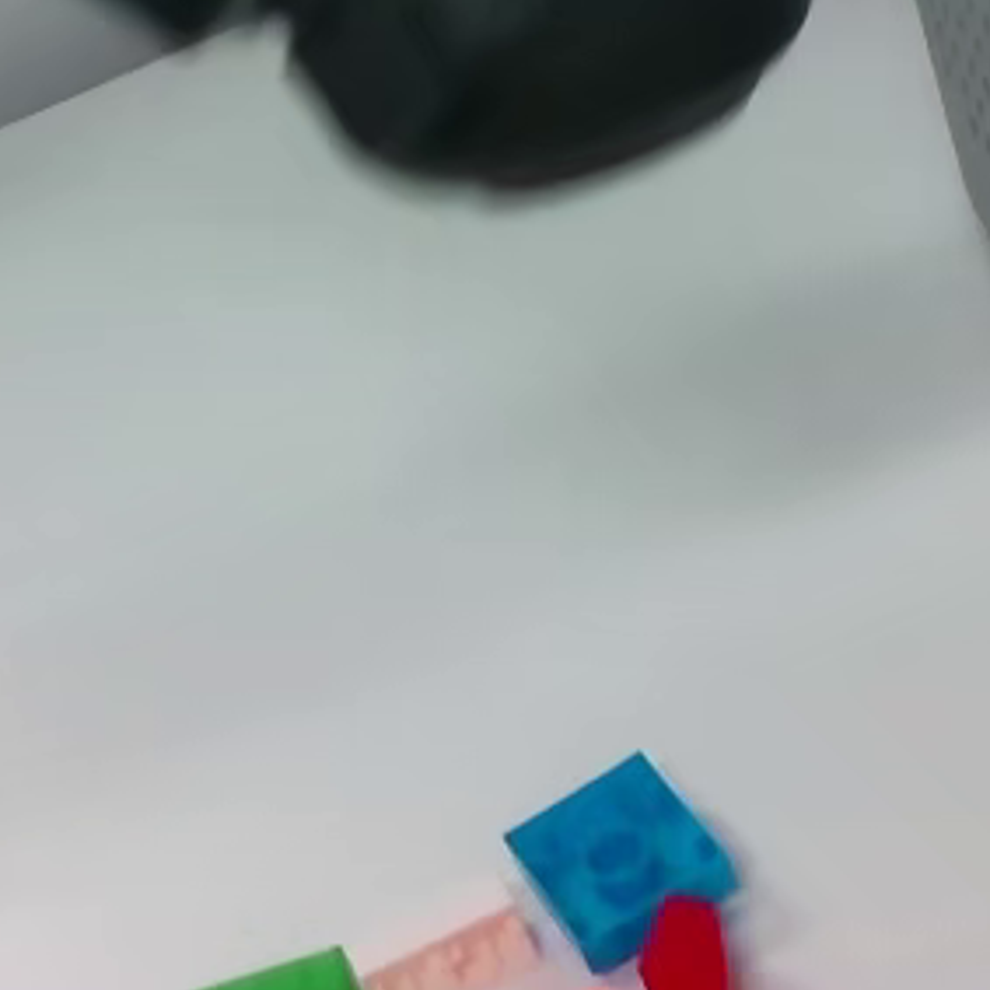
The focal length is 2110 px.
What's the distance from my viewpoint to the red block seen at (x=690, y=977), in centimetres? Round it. Roughly 36 centimetres from the viewpoint.
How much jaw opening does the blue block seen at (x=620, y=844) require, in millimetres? Looks like 31 millimetres.
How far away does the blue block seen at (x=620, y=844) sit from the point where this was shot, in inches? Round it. About 15 inches.
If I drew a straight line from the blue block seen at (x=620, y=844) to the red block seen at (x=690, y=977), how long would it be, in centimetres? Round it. It comes to 3 centimetres.
